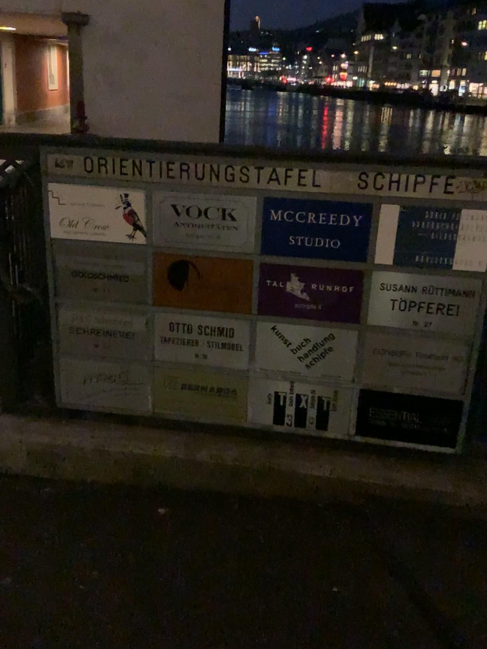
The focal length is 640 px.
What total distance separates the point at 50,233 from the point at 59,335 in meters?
0.38

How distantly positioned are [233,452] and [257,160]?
0.98 meters

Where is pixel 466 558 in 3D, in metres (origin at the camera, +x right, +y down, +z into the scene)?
(0.66, 0.69, 1.90)

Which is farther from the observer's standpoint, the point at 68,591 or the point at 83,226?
the point at 83,226

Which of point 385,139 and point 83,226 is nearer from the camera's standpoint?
point 385,139

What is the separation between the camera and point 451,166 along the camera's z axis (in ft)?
5.97

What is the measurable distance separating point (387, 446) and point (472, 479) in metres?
0.29

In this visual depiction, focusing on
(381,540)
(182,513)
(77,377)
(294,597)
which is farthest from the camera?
(77,377)

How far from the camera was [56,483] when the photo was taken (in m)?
2.27

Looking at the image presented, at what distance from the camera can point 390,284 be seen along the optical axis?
1963 millimetres

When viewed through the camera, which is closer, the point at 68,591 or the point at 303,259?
the point at 68,591

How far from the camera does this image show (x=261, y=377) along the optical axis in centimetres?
215

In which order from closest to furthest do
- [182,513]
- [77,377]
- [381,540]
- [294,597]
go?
[294,597], [381,540], [182,513], [77,377]

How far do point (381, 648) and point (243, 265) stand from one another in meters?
1.13

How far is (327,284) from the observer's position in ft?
6.54

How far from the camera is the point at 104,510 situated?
2.13 m

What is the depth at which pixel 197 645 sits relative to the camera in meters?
1.61

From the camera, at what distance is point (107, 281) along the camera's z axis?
213cm

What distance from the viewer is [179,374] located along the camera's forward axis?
220 cm

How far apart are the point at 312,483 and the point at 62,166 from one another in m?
1.32

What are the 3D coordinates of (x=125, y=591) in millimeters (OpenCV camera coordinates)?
(-326, 737, 1787)

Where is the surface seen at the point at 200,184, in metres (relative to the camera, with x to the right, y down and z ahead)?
(-0.13, -0.43, 1.96)

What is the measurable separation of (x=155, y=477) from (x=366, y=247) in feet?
3.51
